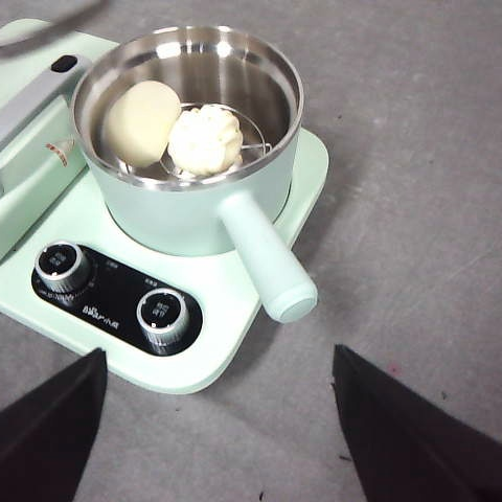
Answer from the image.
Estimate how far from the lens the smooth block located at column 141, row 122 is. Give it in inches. Approx. 13 in.
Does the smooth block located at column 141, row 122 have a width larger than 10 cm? No.
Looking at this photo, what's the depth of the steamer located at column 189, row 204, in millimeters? Approx. 295 mm.
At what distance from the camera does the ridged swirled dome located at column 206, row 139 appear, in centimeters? Approx. 33 cm.
